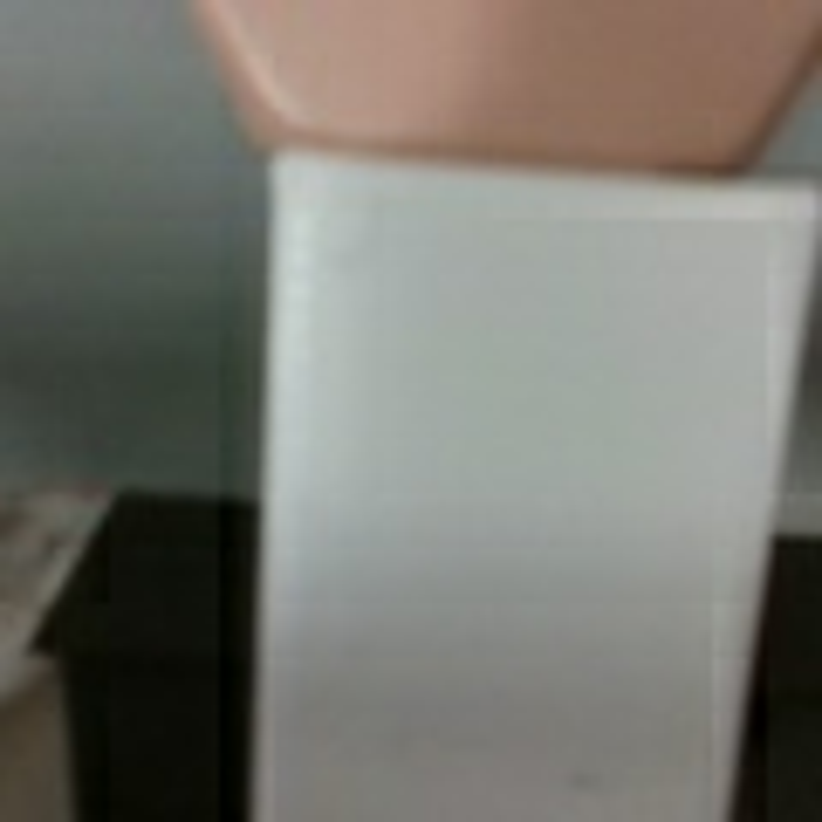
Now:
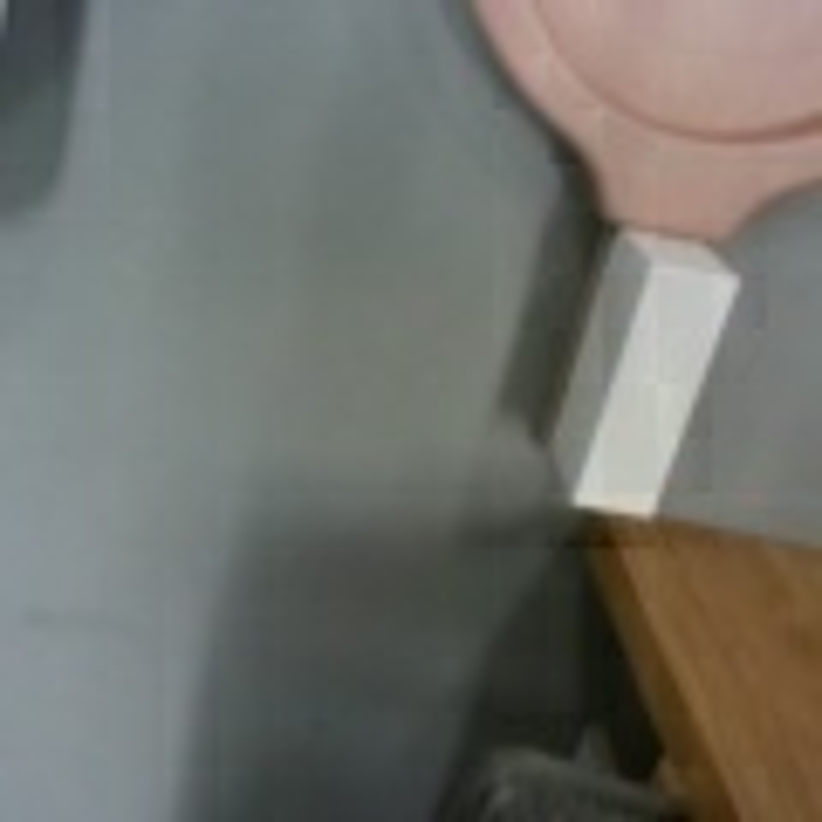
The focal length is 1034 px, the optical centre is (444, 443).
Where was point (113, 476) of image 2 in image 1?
out of view
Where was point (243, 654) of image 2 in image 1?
out of view
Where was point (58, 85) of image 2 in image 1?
out of view
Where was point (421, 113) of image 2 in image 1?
out of view
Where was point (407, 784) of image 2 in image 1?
out of view
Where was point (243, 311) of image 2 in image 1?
out of view
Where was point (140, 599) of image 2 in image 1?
out of view
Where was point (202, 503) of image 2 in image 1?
out of view
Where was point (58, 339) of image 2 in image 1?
out of view
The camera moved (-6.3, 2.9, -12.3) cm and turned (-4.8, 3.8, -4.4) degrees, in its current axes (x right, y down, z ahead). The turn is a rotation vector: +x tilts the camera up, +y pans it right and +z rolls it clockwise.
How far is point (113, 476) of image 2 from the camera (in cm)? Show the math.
Same point in image 1: out of view, so can't triangulate
Depth by eye ≈ 26.7 cm
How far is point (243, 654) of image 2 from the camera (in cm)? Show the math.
Same point in image 1: out of view, so can't triangulate
Depth by eye ≈ 29.6 cm
